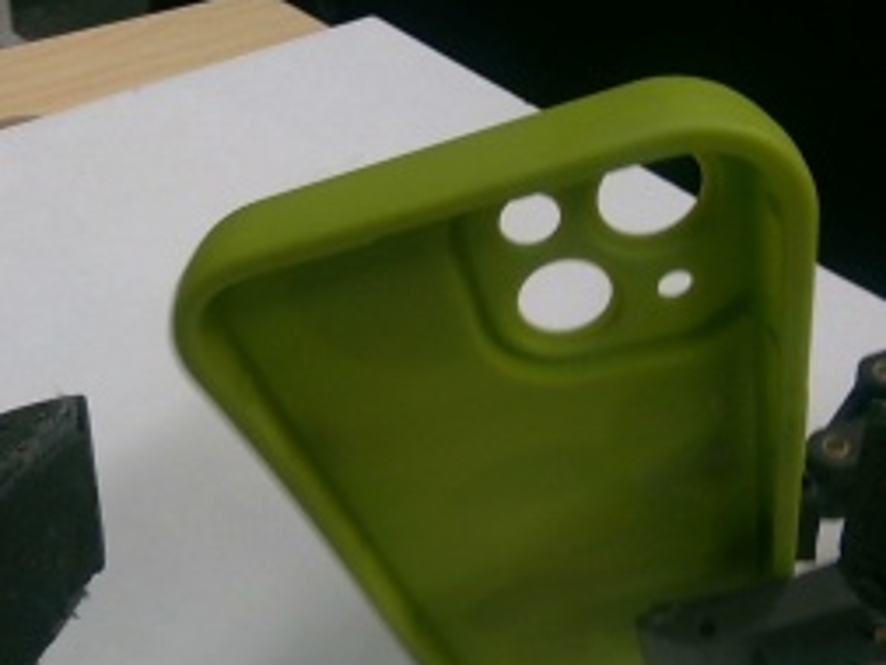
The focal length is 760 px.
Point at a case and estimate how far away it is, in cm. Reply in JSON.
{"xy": [534, 428], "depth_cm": 11.1}
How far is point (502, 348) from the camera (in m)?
0.104
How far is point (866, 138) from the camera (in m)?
0.689
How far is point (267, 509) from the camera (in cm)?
23.7
